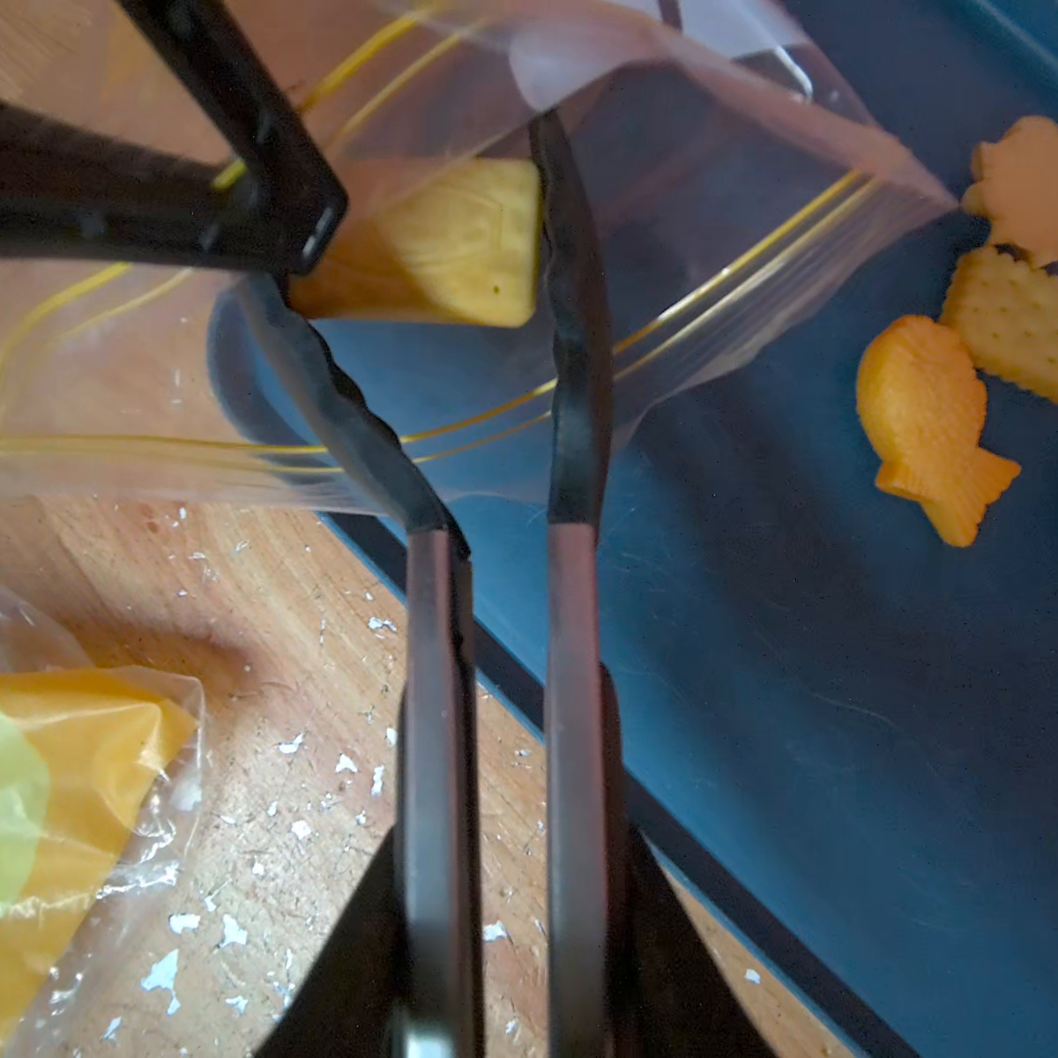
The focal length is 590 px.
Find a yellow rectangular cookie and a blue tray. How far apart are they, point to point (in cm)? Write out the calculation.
Yellow rectangular cookie: pixel (1034, 324), depth ~ 18.3 cm
Blue tray: pixel (969, 784), depth ~ 18.1 cm
Gap across the image ~ 13.3 cm
Depth gap = 18.3 - 18.1 = 0.2 cm
Straight-line distance = sqrt(gap across the image**2 + depth gap**2) = sqrt(13.3**2 + 0.2**2) = 13.3 cm
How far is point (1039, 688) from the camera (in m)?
0.183
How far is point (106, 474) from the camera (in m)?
0.194
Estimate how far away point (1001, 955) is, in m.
0.178
